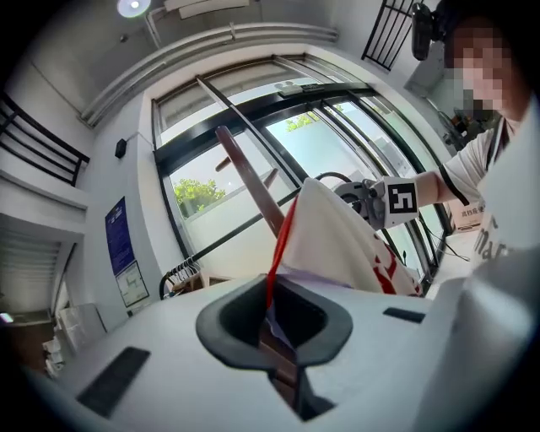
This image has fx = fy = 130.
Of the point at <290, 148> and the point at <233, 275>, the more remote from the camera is the point at <290, 148>.
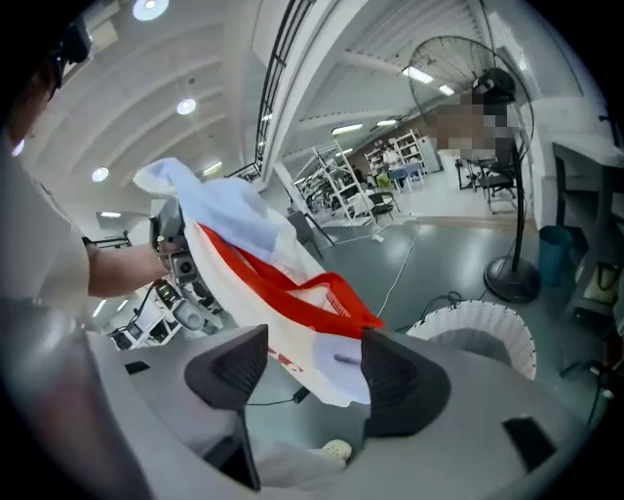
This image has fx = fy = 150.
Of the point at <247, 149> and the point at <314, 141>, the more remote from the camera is the point at <247, 149>.
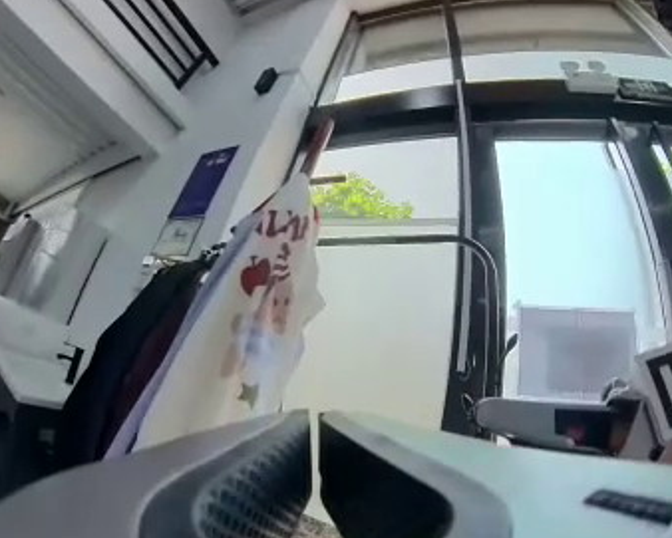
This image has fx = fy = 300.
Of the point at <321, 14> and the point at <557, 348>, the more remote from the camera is the point at <321, 14>.
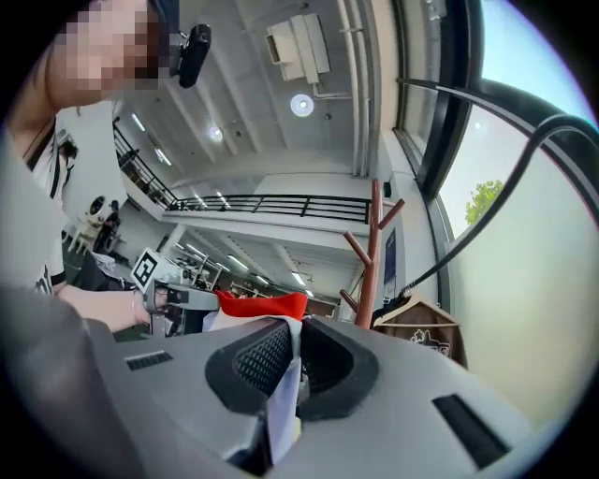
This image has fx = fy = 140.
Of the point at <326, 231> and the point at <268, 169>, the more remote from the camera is the point at <268, 169>.
